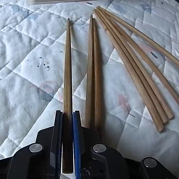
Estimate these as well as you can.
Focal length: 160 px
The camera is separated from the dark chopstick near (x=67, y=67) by 18 centimeters.
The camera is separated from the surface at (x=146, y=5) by 36 centimeters.
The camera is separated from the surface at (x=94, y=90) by 17 centimeters.
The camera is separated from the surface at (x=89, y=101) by 16 centimeters.
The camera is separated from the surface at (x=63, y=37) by 23 centimeters.
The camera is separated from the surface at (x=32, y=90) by 16 centimeters.
